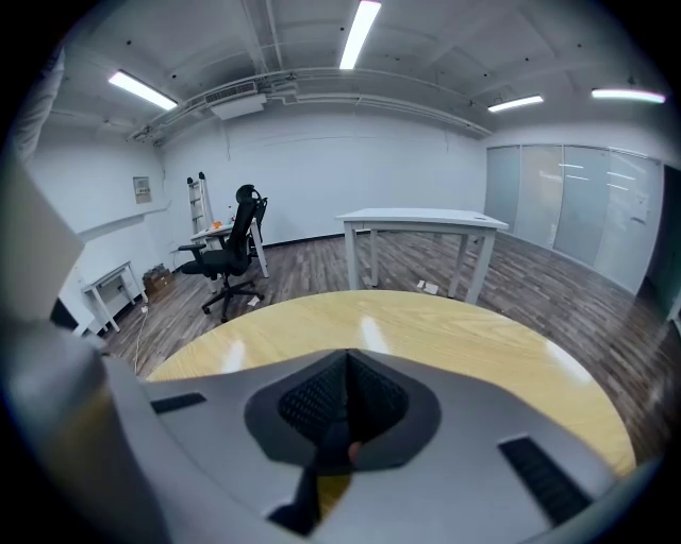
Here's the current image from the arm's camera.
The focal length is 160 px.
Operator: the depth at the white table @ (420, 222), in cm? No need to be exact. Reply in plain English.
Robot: Measured from the camera, the white table @ (420, 222) is 74cm away.
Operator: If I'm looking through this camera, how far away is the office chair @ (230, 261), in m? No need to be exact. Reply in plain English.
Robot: Looking through the camera, the office chair @ (230, 261) is about 1.23m away.
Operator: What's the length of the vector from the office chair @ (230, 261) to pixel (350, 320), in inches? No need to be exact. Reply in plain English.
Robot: Going straight from the office chair @ (230, 261) to pixel (350, 320) covers 57in.
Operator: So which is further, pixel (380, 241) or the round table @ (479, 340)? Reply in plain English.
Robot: From the camera's viewpoint, the farther of pixel (380, 241) and the round table @ (479, 340) is pixel (380, 241).
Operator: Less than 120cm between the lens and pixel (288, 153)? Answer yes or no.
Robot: No
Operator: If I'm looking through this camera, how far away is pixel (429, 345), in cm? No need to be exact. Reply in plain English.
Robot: The z-distance from the camera to pixel (429, 345) is 17cm.
